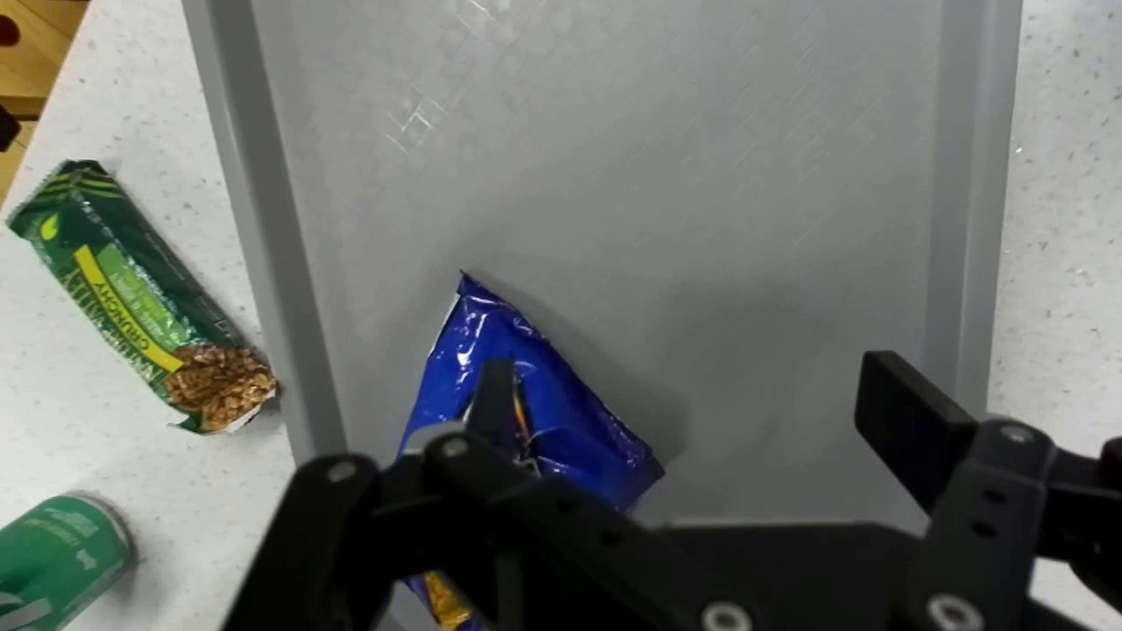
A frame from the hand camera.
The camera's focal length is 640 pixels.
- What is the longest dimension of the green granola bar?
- About 13.6 cm, I think.
